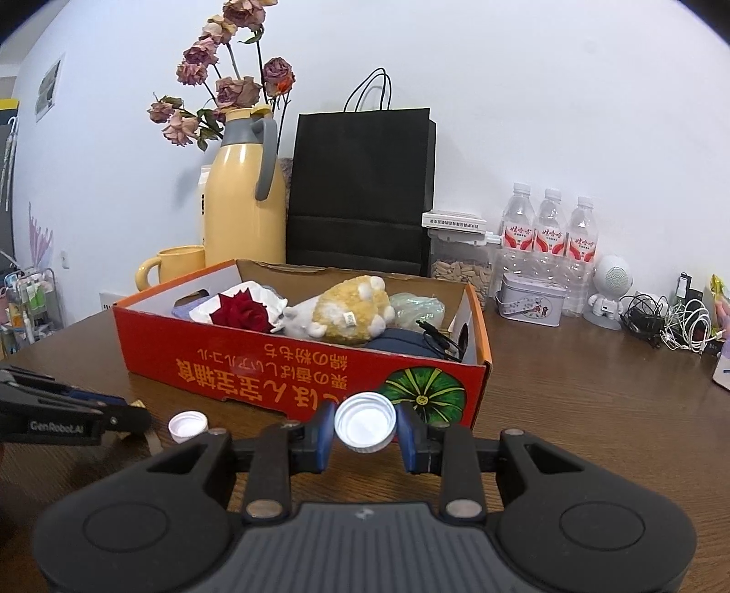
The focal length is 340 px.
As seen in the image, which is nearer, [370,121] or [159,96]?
[370,121]

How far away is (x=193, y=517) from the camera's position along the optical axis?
4.8 centimetres

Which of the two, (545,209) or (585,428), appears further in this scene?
(545,209)

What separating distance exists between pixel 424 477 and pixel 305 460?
138 mm

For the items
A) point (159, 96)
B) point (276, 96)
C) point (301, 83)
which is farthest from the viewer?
point (159, 96)

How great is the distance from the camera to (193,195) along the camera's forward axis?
0.78 metres

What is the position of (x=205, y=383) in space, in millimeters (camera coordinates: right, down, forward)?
(-133, 45, 256)

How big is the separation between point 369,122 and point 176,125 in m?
0.36

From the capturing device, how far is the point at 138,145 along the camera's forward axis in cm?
78.7

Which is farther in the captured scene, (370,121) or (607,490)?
(370,121)

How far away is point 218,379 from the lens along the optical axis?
9.82 inches

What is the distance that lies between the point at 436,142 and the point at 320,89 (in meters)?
0.28

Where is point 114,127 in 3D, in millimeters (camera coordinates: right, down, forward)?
(-897, -718, 795)

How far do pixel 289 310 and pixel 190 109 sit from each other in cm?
79.3

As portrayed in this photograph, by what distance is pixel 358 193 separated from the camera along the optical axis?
55.2 centimetres

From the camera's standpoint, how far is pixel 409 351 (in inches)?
10.73

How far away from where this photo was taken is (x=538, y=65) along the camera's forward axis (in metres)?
0.45

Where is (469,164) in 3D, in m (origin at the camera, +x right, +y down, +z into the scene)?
(0.199, -0.315, 0.575)

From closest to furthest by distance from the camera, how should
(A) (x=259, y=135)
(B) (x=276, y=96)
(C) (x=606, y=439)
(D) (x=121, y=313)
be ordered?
1. (C) (x=606, y=439)
2. (D) (x=121, y=313)
3. (B) (x=276, y=96)
4. (A) (x=259, y=135)

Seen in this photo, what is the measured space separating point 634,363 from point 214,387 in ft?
1.74

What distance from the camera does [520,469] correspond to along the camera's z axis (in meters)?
0.07

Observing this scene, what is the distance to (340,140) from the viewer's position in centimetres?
53.5

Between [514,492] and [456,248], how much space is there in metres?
0.49
